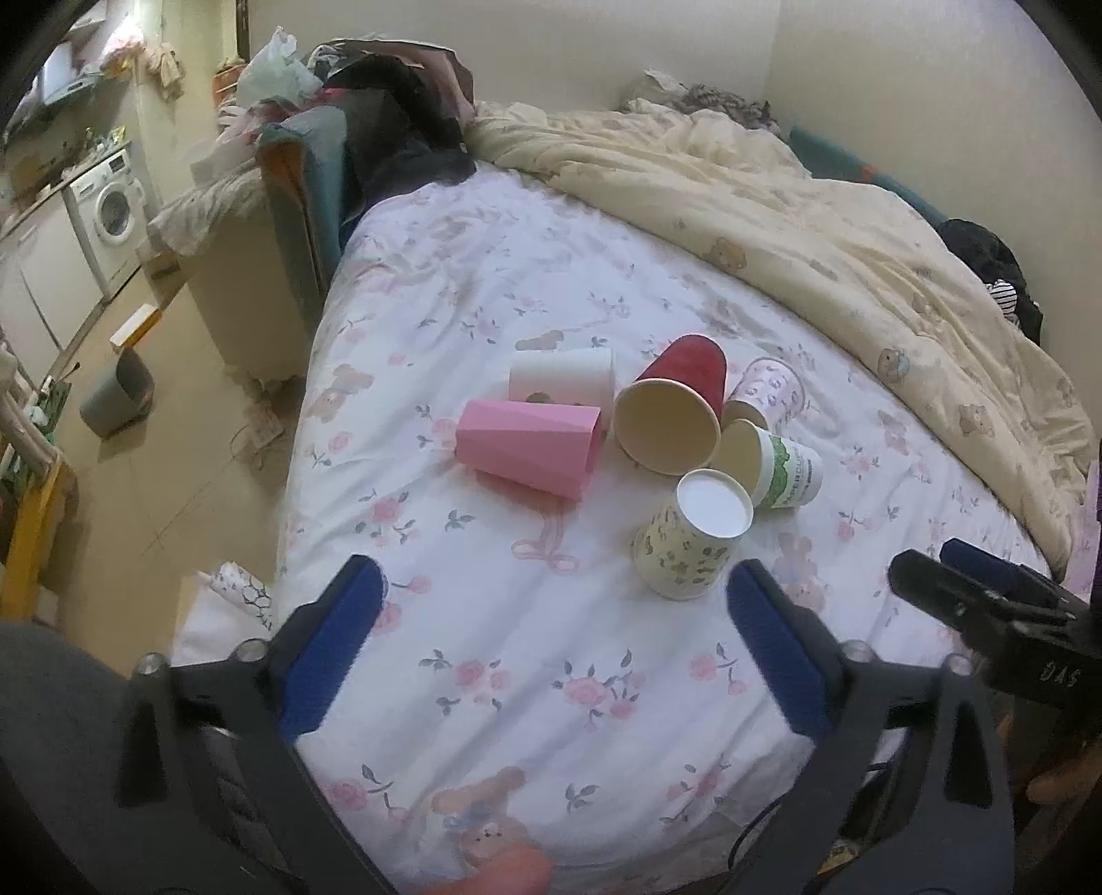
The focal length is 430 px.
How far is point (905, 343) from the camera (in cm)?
41.9
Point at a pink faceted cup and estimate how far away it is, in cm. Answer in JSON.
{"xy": [527, 445], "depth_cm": 28.3}
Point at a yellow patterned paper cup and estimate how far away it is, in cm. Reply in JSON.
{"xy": [693, 534], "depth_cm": 23.6}
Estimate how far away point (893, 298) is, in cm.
51.4
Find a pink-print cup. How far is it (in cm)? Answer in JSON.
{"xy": [768, 393], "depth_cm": 33.6}
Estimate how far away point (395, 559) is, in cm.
25.2
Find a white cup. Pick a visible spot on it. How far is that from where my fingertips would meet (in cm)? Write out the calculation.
Where the fingertips would meet: pixel (552, 553), depth ≈ 13.1 cm
White cup: pixel (562, 376), depth ≈ 32.1 cm
Forward = object depth - fingertip depth = 32.1 - 13.1 = 19.0 cm
Right of the fingertips ≈ 0.7 cm
Down from the fingertips ≈ -8.5 cm
Straight-line distance = sqrt(forward^2 + right^2 + down^2) = sqrt(19.0^2 + 0.7^2 + (-8.5)^2) = 20.8 cm
